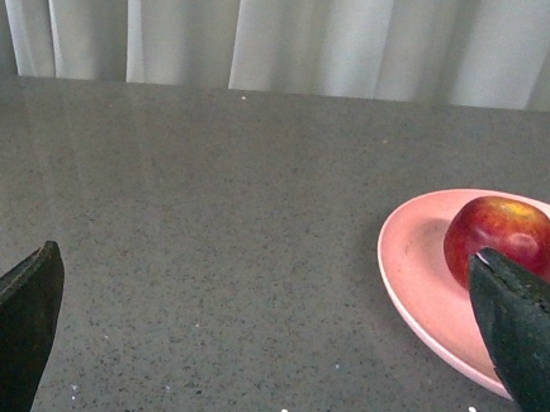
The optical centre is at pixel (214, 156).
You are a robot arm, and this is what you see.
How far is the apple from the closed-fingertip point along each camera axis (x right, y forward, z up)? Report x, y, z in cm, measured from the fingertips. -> (21.4, 27.8, -3.1)
